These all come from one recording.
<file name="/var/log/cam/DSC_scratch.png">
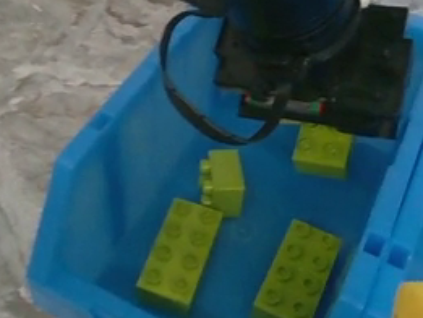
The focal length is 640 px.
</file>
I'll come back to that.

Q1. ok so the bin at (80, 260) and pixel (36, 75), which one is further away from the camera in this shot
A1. pixel (36, 75)

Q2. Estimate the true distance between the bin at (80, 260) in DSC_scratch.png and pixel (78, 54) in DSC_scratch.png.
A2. 8.4 inches

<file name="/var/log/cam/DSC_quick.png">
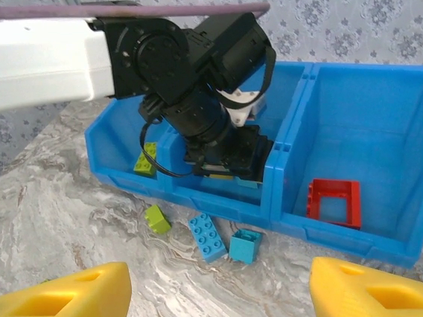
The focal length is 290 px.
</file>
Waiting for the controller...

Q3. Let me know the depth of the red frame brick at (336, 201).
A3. 15.3 inches

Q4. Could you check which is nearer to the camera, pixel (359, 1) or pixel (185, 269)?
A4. pixel (185, 269)

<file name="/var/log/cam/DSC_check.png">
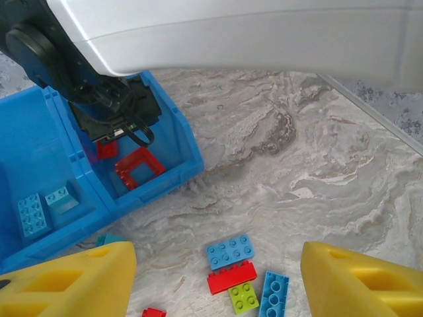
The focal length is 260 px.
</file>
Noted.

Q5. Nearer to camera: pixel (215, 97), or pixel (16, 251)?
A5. pixel (16, 251)

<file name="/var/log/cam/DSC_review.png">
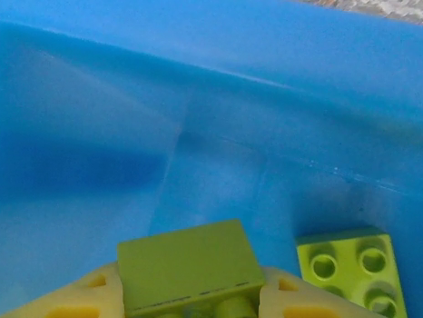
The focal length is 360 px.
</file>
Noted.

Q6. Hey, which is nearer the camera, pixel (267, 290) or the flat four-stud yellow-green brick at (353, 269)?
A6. pixel (267, 290)

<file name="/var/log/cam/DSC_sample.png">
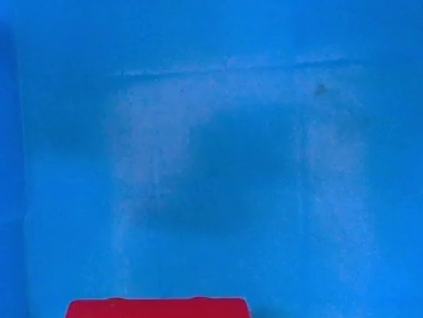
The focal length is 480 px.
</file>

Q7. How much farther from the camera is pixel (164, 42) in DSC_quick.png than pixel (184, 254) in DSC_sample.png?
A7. 3.1 inches

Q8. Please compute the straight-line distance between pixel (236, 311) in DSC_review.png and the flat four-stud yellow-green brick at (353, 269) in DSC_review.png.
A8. 2.8 inches

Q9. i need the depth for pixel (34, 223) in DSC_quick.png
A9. 20.1 inches

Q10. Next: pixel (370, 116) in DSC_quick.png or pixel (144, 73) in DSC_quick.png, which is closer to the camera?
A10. pixel (144, 73) in DSC_quick.png

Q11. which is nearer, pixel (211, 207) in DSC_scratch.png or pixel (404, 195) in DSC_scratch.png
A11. pixel (404, 195) in DSC_scratch.png

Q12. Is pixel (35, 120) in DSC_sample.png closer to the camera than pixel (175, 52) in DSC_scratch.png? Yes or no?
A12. yes

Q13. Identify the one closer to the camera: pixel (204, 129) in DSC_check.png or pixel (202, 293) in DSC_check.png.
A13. pixel (202, 293) in DSC_check.png

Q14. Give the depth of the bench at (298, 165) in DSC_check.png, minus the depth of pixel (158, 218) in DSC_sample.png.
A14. 12.3 inches

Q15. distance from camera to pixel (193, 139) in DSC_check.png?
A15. 14.9 inches

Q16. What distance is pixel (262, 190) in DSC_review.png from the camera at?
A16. 6.0 inches

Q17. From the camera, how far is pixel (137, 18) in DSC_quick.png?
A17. 8.3 inches

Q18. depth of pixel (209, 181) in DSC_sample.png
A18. 5.5 inches

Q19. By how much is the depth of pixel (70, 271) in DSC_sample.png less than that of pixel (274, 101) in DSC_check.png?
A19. 15.5 inches

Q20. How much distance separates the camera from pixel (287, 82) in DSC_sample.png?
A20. 5.4 inches

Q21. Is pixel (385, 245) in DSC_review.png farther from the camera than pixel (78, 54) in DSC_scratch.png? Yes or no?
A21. no

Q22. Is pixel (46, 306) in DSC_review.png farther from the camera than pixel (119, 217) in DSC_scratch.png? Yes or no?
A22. no

